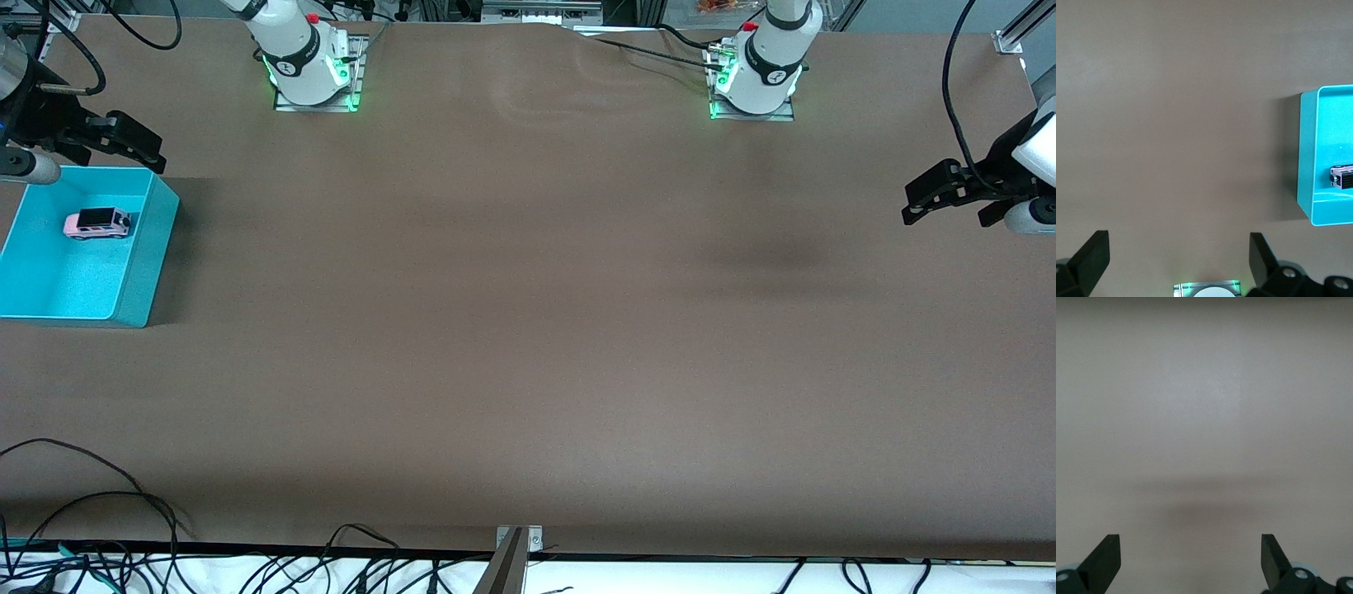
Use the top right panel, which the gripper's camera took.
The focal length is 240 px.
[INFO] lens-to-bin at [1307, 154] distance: 56.5 cm
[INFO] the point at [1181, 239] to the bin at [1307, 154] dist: 39.9 cm
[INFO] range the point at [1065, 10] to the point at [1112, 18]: 10.7 cm
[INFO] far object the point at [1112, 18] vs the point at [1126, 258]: the point at [1126, 258]
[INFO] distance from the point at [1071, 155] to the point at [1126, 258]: 32.7 cm
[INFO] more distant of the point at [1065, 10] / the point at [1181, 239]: the point at [1181, 239]
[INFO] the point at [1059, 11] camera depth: 52.8 cm
